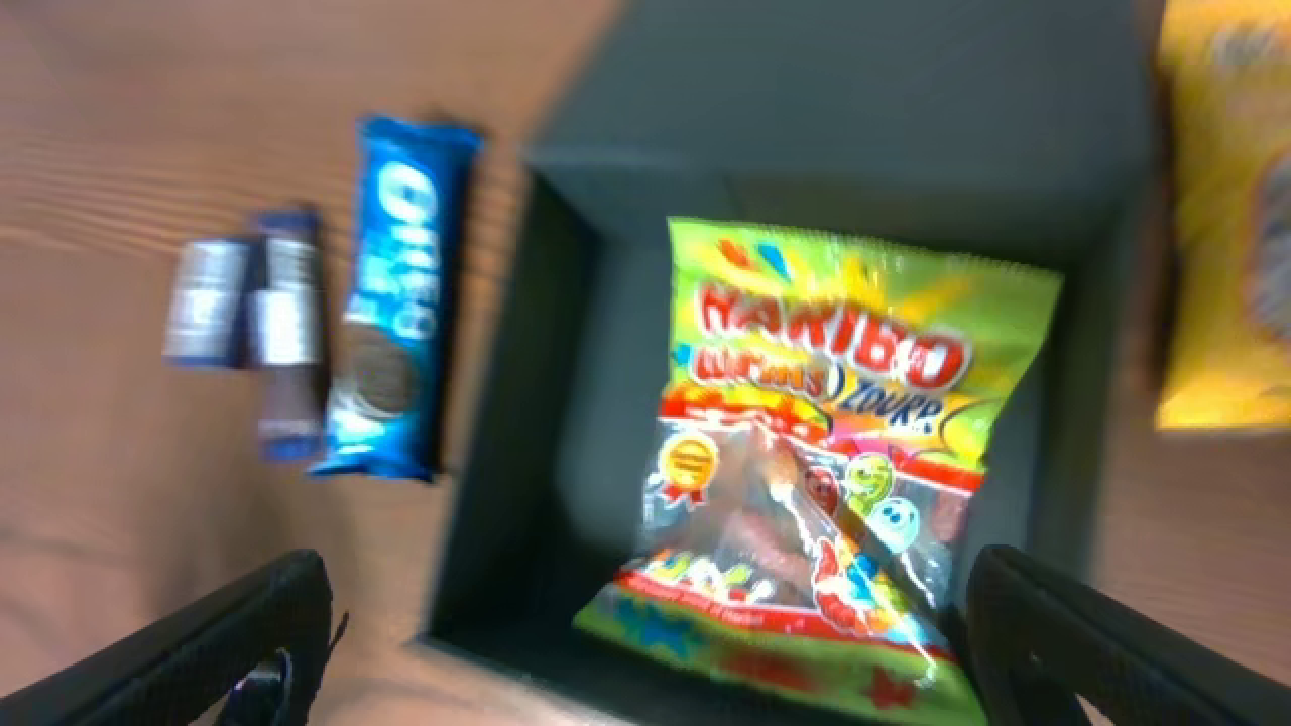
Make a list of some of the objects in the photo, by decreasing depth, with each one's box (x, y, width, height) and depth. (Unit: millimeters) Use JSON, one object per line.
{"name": "small chocolate bar", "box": [163, 238, 95, 131], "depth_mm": 371}
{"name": "small chocolate bar", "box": [254, 208, 71, 252], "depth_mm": 341}
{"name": "blue Oreo packet", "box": [311, 117, 171, 363], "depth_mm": 300}
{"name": "Haribo candy bag", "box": [575, 220, 486, 504], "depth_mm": 246}
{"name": "yellow snack bag", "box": [1156, 0, 135, 430], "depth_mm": 225}
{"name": "black box", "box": [422, 0, 734, 724], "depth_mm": 195}

